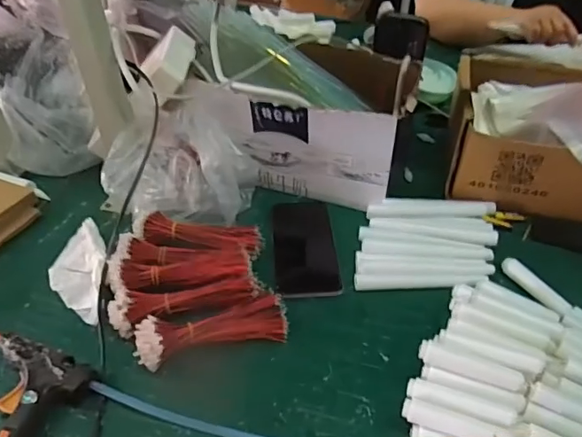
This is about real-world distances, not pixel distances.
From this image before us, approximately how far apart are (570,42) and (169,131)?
0.726 m

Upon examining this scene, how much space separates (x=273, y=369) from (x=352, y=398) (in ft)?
0.261

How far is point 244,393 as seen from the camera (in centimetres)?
44.7

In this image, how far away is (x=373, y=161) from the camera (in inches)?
23.69

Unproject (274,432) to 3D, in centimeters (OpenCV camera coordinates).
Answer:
(-1.4, 18.4, 41.6)

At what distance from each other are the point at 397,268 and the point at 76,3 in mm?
420

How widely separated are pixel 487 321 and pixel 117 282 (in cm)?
36.3

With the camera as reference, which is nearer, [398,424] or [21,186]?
[398,424]

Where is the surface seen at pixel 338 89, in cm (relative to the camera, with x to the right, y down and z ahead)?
(6.8, -17.6, 70.2)

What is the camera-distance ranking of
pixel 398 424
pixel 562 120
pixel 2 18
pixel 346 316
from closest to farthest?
1. pixel 398 424
2. pixel 346 316
3. pixel 562 120
4. pixel 2 18

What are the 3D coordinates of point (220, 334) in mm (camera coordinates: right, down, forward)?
(-68, 113, 480)

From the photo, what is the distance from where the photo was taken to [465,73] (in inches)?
27.60

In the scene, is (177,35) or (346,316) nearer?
(346,316)

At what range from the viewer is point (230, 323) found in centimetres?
48.6

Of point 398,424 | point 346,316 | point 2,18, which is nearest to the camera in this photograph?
point 398,424

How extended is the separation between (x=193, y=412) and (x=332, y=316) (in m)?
0.167

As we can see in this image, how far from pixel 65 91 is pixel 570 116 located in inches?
26.98

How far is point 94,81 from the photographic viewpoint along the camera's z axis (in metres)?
0.570

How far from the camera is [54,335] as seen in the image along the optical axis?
1.629 feet

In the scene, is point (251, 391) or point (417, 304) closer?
point (251, 391)

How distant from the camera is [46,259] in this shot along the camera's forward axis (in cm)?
58.2

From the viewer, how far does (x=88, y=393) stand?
1.437 ft

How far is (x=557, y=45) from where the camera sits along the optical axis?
901mm
